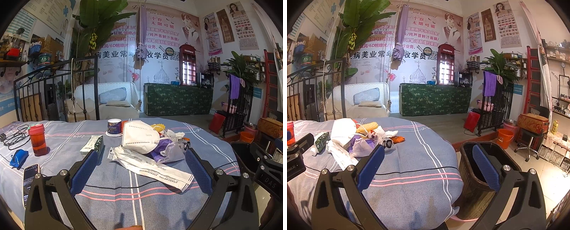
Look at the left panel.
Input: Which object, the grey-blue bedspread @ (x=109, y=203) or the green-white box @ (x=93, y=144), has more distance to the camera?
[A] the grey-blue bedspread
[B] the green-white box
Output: [B] the green-white box
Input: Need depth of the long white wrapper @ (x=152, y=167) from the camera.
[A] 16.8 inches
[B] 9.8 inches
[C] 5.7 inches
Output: [B] 9.8 inches
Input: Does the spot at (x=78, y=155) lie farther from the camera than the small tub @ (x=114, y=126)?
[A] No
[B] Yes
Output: [A] No
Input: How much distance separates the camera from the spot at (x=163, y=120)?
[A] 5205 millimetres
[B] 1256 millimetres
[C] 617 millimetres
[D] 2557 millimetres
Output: [C] 617 millimetres
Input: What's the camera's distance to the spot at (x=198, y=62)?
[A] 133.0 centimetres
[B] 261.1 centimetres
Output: [B] 261.1 centimetres
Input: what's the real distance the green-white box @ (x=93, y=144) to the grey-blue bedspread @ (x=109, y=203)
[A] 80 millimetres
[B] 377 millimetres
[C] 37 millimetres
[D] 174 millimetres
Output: [D] 174 millimetres
